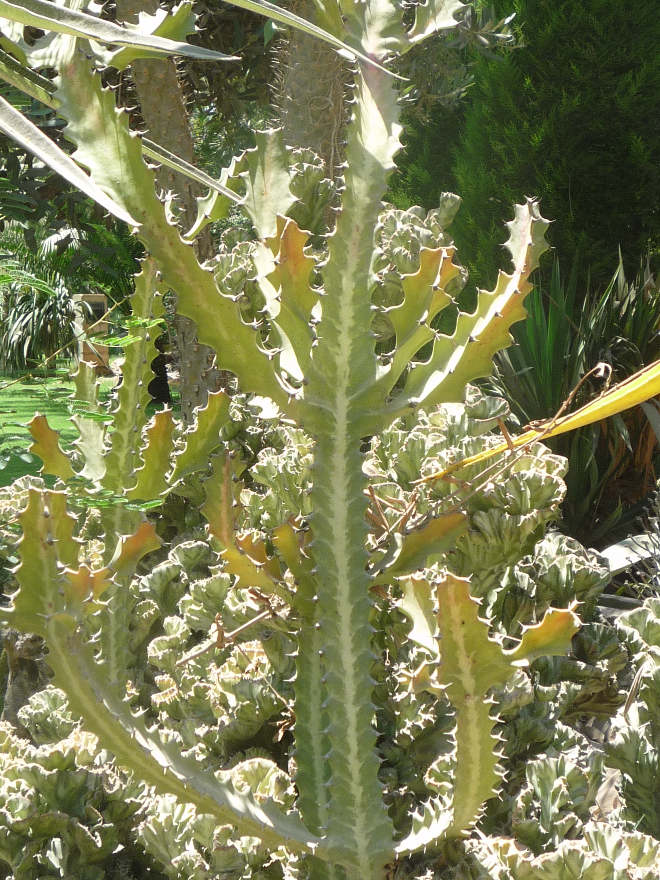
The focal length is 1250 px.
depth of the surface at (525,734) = 151 centimeters
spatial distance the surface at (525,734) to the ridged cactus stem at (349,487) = 41 centimeters
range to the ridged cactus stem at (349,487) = 134 centimeters
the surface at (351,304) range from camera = 132 centimeters
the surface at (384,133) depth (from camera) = 132 centimeters
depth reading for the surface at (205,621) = 166 centimeters
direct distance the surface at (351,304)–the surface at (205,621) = 55 centimeters
